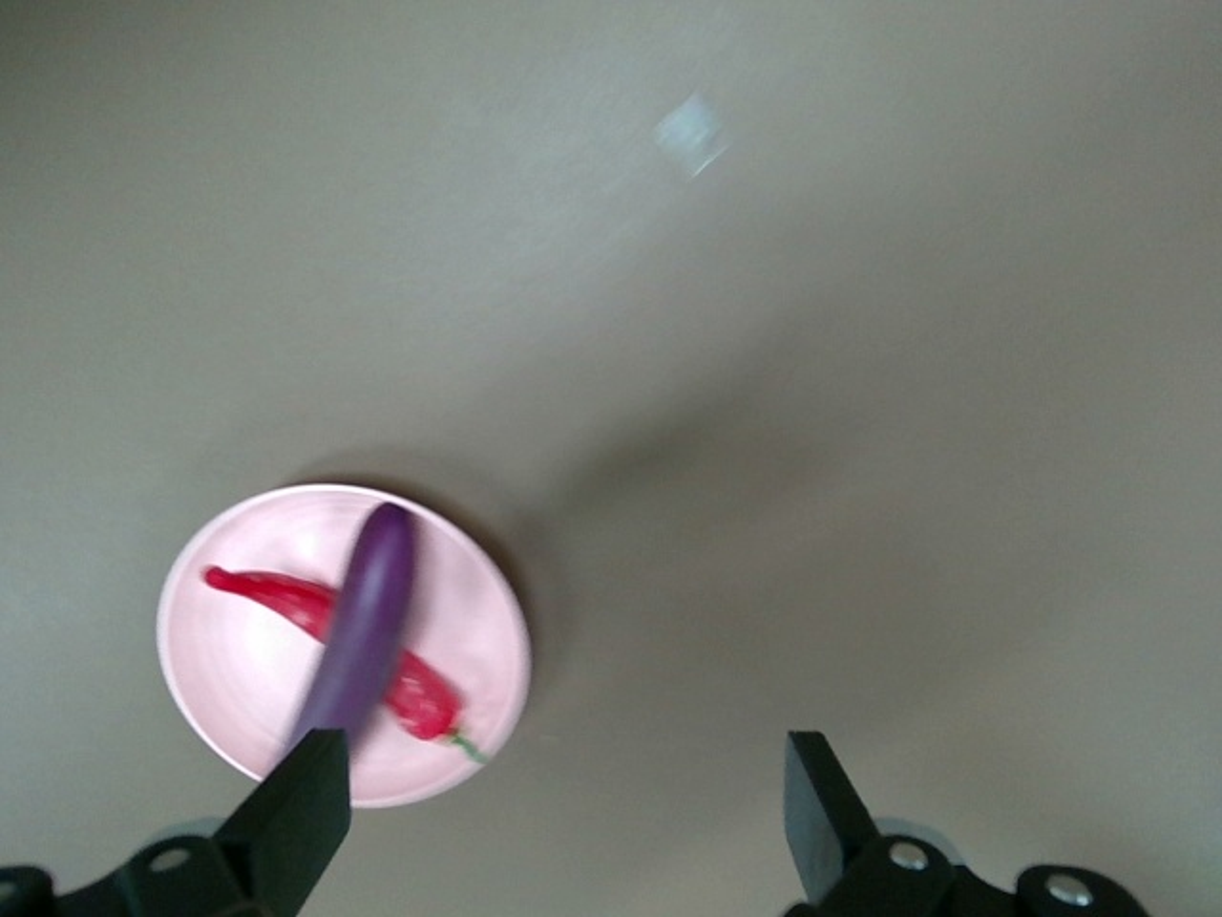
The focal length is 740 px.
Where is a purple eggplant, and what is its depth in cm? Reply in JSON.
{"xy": [354, 673], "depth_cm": 38.2}
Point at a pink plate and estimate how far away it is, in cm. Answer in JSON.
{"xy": [235, 660], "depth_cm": 42.8}
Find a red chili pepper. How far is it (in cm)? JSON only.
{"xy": [422, 698], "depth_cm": 42.8}
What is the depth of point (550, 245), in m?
0.37
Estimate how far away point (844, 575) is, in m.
0.42
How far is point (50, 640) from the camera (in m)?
0.43
